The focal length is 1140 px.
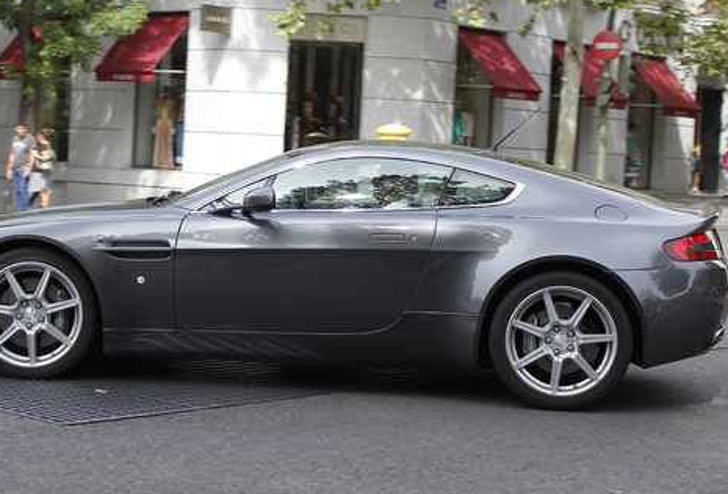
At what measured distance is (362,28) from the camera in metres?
23.4

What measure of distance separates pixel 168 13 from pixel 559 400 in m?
19.8

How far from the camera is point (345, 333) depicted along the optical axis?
5962mm

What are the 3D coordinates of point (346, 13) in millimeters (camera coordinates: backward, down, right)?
(-23313, -4790, -352)

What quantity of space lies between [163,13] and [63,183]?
175 inches

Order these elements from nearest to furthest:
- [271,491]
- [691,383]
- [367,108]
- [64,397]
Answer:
[271,491]
[64,397]
[691,383]
[367,108]

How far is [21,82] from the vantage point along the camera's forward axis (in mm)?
23595

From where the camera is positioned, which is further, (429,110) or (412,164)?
(429,110)

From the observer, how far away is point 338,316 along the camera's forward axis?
19.5 feet

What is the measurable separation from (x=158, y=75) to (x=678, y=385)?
62.7ft

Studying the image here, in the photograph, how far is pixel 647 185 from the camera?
103 feet

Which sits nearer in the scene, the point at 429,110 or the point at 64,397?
the point at 64,397

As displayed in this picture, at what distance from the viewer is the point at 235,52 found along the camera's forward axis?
23.2m

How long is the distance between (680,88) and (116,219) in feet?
84.1

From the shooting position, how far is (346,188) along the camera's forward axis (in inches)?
241

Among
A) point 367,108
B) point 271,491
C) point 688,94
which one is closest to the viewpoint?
point 271,491

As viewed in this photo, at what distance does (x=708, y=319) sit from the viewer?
5.94m

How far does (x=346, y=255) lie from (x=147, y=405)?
1266 mm

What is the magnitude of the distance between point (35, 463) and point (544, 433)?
2353mm

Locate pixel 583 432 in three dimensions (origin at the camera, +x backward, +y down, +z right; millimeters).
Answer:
(-5552, 888, 1049)

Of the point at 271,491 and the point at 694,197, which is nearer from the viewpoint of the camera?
the point at 271,491

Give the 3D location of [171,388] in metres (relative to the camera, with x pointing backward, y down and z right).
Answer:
(-6.07, 0.76, -1.03)

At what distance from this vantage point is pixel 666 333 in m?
5.87
